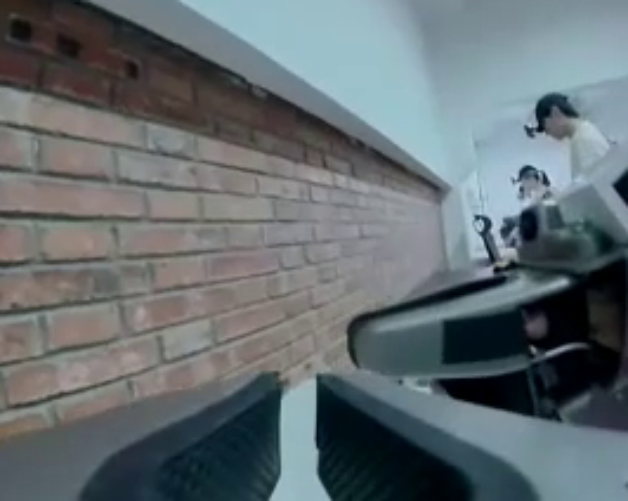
Relative to the camera, is the point at (133, 55) nearer than the point at (237, 81)? Answer yes or no. Answer: Yes.
Estimate the distance between the camera and the point at (334, 317). No need to be exact. Answer: I'd estimate 1109 millimeters.
Which one's nearer, the point at (213, 334) or the point at (286, 154)? Answer: Looks like the point at (213, 334).
Can you tell me whether the point at (574, 22) or the point at (345, 391) is closer to the camera? Answer: the point at (345, 391)
Calculate the distance from the point at (334, 317) to the point at (213, 334). No need to be exact. Answer: roughly 517 millimeters
What's the as-the-crow-flies distance from the point at (574, 22) to the point at (133, 55)? No need to be exact. Answer: Around 3671 millimeters, point to point.
